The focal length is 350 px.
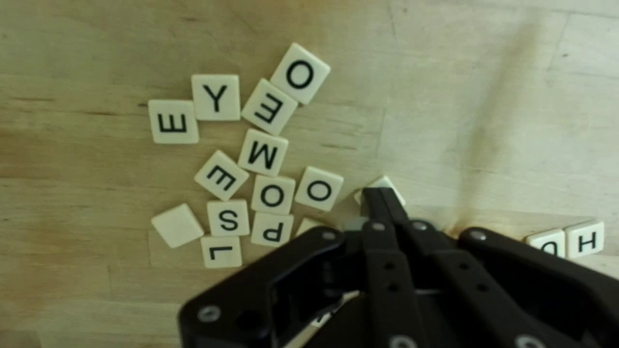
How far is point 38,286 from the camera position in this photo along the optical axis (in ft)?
0.605

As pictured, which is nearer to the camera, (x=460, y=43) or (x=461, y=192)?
(x=460, y=43)

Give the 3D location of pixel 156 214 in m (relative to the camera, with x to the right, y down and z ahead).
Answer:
(-0.075, 0.019, 0.171)

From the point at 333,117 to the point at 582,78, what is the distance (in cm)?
11.1

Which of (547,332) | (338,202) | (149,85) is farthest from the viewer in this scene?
(338,202)

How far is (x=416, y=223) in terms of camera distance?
0.421 feet

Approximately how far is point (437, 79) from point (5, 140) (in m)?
0.189

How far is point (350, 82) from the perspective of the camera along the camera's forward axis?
0.498 feet

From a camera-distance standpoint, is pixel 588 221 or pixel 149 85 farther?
pixel 588 221

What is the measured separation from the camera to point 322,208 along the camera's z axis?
171mm

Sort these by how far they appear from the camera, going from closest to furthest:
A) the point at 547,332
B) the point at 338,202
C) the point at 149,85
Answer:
1. the point at 547,332
2. the point at 149,85
3. the point at 338,202

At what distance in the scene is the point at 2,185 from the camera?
16.2 cm

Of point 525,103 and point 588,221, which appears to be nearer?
point 525,103

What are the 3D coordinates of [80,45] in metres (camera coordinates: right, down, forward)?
(-0.092, -0.051, 0.140)

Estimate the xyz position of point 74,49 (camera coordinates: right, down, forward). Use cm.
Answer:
(-9.4, -5.0, 14.1)

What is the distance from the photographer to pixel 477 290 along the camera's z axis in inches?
3.42

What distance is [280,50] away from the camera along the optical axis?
145mm

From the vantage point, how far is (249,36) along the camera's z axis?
0.466ft

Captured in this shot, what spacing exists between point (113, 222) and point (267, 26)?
11.7 centimetres

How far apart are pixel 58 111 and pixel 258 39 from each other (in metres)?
0.090

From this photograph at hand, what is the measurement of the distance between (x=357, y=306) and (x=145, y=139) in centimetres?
11.8

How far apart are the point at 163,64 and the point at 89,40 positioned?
0.095 feet

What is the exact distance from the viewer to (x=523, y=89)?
157 millimetres
